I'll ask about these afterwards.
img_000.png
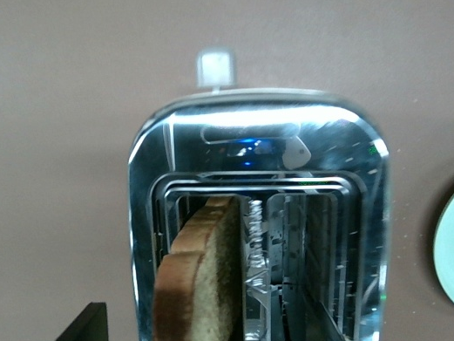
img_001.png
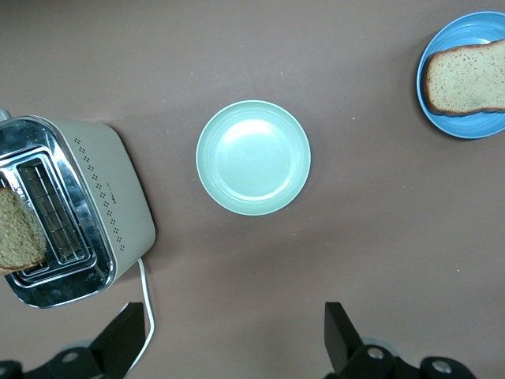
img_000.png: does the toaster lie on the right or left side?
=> right
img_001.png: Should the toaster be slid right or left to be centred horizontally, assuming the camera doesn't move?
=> right
